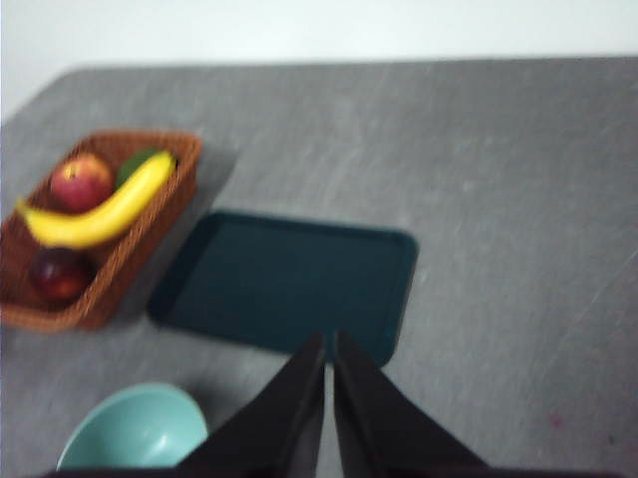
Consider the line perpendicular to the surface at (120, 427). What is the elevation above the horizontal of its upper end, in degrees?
30
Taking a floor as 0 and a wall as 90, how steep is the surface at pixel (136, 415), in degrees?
66
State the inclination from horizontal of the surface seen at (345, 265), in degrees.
0
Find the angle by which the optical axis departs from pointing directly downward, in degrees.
41
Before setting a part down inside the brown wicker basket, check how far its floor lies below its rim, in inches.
2.1
